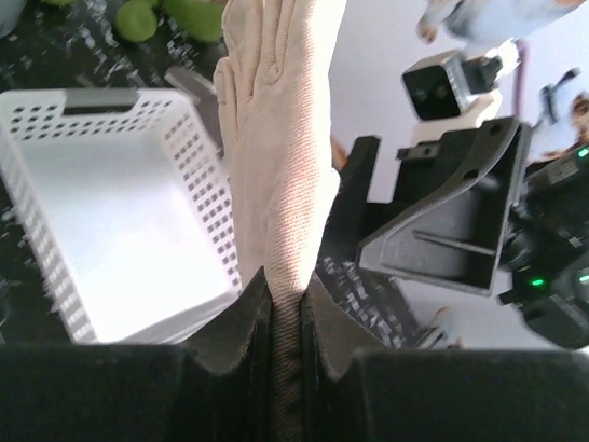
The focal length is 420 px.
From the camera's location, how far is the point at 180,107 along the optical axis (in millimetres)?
514

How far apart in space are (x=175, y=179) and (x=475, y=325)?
61.9 centimetres

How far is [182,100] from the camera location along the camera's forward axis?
510 millimetres

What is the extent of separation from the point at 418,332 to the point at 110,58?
68.8cm

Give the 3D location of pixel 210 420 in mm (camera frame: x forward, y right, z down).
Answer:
(45, -9, 21)

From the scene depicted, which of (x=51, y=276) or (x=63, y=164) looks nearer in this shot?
(x=51, y=276)

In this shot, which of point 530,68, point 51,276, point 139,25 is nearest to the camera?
point 51,276

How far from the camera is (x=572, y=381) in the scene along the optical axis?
0.03m

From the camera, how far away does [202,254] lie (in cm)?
53.5

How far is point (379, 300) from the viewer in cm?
75.8

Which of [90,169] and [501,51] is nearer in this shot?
[501,51]

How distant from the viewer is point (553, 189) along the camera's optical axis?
287mm

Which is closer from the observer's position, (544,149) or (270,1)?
(270,1)

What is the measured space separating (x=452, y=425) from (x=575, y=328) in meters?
0.36

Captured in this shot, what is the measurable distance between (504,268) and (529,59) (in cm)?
50.8

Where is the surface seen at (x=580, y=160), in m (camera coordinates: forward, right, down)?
(0.278, 0.188, -0.040)

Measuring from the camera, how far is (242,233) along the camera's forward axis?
0.491 ft

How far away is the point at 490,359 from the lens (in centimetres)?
3.4

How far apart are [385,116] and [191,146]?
0.46 metres

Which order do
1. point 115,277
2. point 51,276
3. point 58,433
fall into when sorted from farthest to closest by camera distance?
1. point 115,277
2. point 51,276
3. point 58,433

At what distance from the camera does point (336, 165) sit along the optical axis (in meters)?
0.91

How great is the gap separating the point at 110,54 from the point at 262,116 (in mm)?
540

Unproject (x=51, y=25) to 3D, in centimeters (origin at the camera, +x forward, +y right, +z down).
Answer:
(53.7, -31.4, -25.2)
